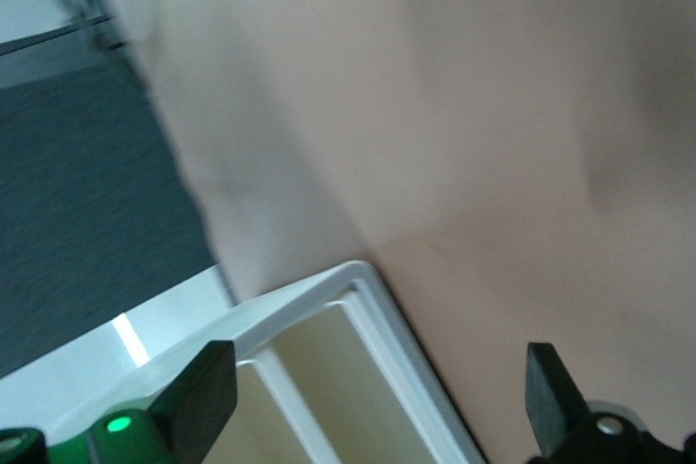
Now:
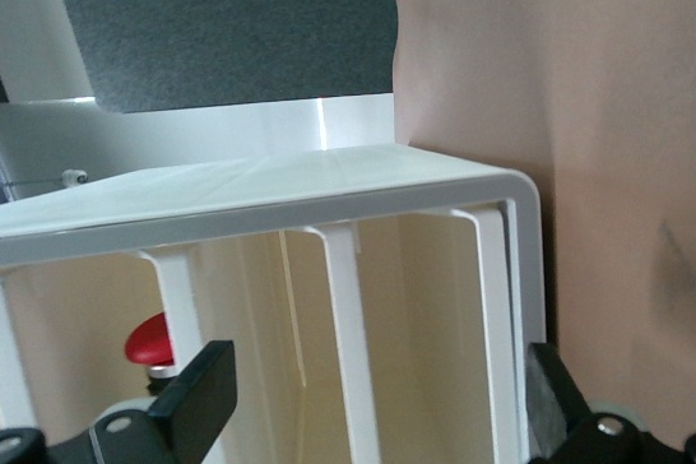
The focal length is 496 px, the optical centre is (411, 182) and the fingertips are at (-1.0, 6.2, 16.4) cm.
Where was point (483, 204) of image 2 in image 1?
[340, 291]
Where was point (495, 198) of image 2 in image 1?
[345, 283]
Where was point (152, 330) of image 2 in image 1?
out of view
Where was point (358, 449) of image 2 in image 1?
out of view
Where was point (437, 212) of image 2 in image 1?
[315, 311]
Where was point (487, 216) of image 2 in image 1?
[348, 296]
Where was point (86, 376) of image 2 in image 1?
out of view
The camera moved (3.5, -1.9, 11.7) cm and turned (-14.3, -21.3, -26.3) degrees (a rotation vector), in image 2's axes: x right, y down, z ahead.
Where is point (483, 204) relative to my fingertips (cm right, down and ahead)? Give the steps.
In image 1: (340, 291)
Lens distortion: small
With the camera's turn undone = (340, 291) rotated by (14.3, 21.3, 26.3) degrees = (508, 169)
Disparity in y = 169 - 204 = -35 px
Pixels from centre = 169 - 182 = -13 px
Depth = (focal length * move down - pixels from centre * move ahead) / disparity = (496 * (-1.9) - (-13) * 11.7) / (-35) = (-942.4 - (-152.1)) / (-35) = -790.3 / (-35) = 22.6 cm
Right of the camera = (x - centre x) * depth / focal length = (483 - 411) * 22.6 / 496 = 3.3 cm
Down from the camera = (y - centre y) * depth / focal length = (204 - 182) * 22.6 / 496 = 1.0 cm
Offset = (right, down, depth) - fingertips = (3.3, 1.0, 22.6) - (-1.0, 6.2, 16.4) = (4.3, -5.2, 6.2) cm
Would the fingertips close on that exact spot? no
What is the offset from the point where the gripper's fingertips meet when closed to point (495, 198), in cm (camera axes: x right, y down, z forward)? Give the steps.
In image 1: (345, 283)
Lens distortion: small
With the camera's turn undone = (345, 283) rotated by (14.3, 21.3, 26.3) degrees = (516, 164)
Disparity in y = 164 - 198 = -34 px
Pixels from centre = 164 - 182 = -18 px
Depth = (focal length * move down - pixels from centre * move ahead) / disparity = (496 * (-1.9) - (-18) * 11.7) / (-34) = (-942.4 - (-210.6)) / (-34) = -731.8 / (-34) = 21.5 cm
Right of the camera = (x - centre x) * depth / focal length = (495 - 411) * 21.5 / 496 = 3.6 cm
Down from the camera = (y - centre y) * depth / focal length = (198 - 182) * 21.5 / 496 = 0.7 cm
Offset = (right, down, depth) - fingertips = (3.6, 0.7, 21.5) - (-1.0, 6.2, 16.4) = (4.6, -5.5, 5.1) cm
Would the fingertips close on that exact spot? no
